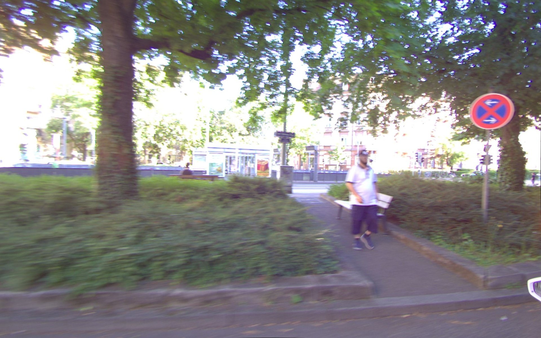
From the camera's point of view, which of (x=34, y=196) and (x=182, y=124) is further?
(x=182, y=124)

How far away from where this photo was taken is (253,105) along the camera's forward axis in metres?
9.61

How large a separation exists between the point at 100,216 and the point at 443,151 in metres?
62.2

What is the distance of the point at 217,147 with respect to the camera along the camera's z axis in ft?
70.7

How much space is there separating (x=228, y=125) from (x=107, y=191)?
35516 mm

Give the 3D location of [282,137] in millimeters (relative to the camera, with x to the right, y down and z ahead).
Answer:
(515, -1602, 13905)

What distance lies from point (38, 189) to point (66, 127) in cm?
4255

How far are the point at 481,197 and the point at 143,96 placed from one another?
35.7 ft

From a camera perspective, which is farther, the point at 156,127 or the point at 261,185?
the point at 156,127

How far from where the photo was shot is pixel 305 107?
9.65 meters

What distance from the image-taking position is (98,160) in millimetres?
5291

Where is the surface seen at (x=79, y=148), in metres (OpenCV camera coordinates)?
(-30.52, -3.36, 43.94)

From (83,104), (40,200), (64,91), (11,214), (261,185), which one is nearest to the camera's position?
(11,214)

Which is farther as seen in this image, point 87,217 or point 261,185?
point 261,185

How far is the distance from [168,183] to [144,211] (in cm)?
423

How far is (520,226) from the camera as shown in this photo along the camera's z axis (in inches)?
187

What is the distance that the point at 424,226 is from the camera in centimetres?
539

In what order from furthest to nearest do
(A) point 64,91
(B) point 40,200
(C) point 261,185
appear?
1. (A) point 64,91
2. (C) point 261,185
3. (B) point 40,200

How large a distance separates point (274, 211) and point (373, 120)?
31.6 ft

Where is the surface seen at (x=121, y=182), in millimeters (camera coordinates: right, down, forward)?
(-2955, 215, 5440)

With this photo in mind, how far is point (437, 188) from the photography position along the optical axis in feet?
20.8

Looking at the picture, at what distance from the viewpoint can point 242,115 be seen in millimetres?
42200

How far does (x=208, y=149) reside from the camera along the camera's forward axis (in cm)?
2136
